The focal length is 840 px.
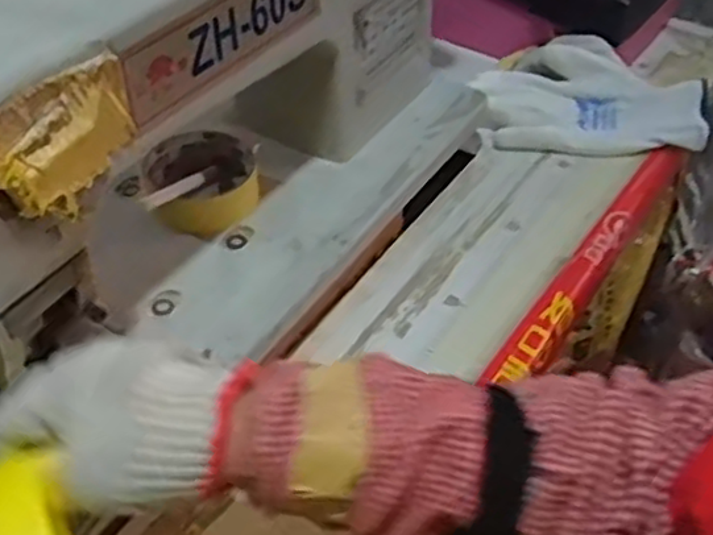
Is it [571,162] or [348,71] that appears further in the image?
[571,162]

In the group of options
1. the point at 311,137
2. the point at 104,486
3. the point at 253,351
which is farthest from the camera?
the point at 311,137

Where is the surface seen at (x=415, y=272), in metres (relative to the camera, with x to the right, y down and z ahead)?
(0.045, 0.004, 0.645)

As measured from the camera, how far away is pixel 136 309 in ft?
1.755

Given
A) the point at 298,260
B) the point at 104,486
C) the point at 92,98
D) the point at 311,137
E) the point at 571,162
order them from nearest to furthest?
1. the point at 104,486
2. the point at 92,98
3. the point at 298,260
4. the point at 311,137
5. the point at 571,162

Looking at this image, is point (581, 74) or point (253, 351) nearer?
point (253, 351)

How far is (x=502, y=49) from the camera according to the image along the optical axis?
0.867 meters

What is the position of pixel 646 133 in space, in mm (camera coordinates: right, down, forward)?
(257, -119, 748)

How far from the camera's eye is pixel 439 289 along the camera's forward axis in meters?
0.631

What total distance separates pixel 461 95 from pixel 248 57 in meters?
0.271

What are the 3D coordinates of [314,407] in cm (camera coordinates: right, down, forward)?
(-1.8, 5.9, 35.2)

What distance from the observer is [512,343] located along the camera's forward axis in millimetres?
587

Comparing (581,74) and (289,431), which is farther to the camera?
(581,74)

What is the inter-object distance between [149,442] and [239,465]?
38 mm

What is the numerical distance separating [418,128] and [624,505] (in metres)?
0.396

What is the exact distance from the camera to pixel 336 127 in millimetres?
638

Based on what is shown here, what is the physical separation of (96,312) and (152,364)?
137mm

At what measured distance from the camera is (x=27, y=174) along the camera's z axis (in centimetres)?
37.8

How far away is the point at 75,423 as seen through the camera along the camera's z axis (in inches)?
13.60

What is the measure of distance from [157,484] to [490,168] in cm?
47.0

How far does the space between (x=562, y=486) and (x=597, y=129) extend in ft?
1.571

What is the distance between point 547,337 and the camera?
0.591 meters

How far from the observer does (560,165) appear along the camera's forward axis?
74.4cm
